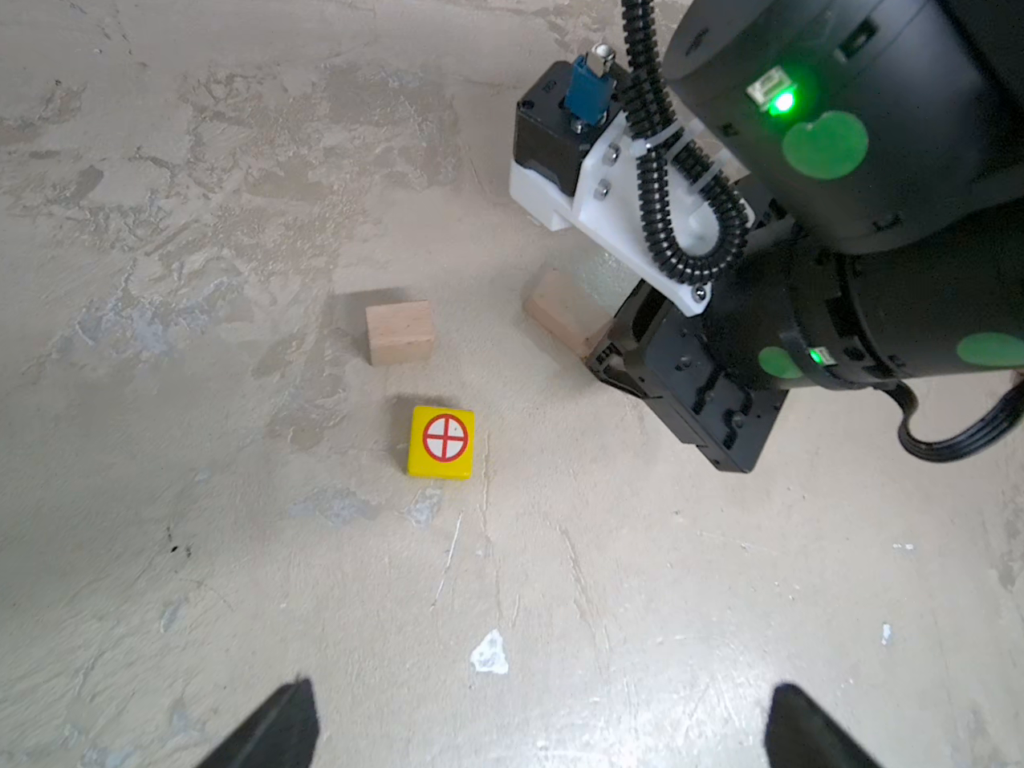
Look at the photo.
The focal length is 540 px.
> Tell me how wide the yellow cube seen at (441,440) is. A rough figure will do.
Best guess: 3 centimeters.
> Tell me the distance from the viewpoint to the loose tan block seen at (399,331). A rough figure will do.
I'd say 25 centimeters.
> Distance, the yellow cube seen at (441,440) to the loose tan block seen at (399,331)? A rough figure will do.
The distance is about 5 centimeters.
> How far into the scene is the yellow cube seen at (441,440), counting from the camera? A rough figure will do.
Its depth is about 25 centimeters.
